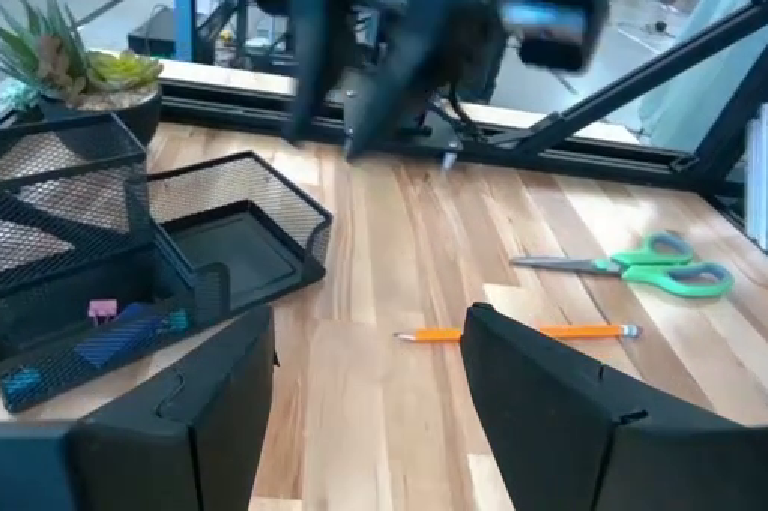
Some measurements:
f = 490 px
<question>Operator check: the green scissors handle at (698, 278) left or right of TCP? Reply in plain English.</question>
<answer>Right, that's it.</answer>
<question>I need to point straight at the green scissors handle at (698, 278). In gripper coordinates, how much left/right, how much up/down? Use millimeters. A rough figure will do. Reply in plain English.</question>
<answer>Go 298 mm right and 111 mm down.</answer>
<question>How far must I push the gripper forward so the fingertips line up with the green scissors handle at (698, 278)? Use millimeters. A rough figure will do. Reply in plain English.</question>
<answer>Close to 279 mm.</answer>
